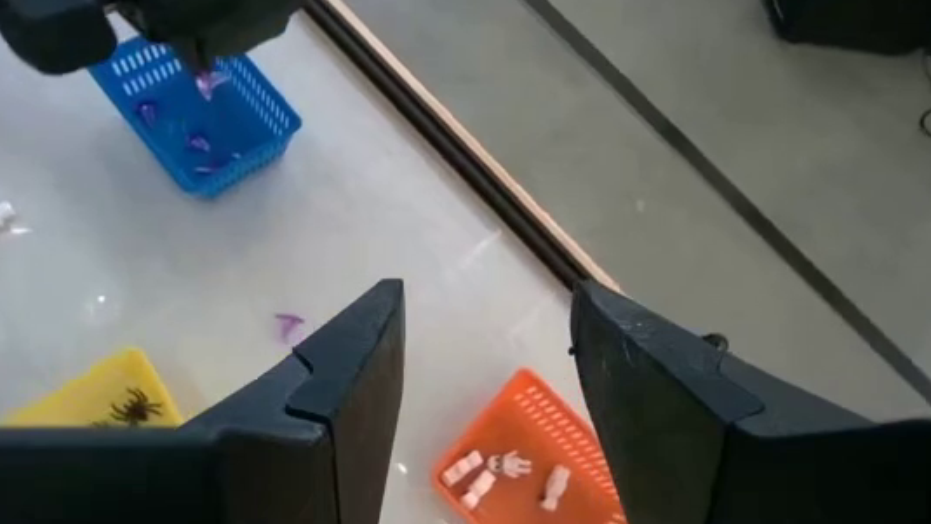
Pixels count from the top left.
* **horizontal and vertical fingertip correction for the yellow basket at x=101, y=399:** Left by 25.8 cm / down by 20.7 cm
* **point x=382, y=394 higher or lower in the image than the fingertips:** Lower
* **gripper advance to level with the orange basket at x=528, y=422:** 28.8 cm
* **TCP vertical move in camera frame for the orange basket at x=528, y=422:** Down
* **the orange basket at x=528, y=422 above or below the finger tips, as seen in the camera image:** Below
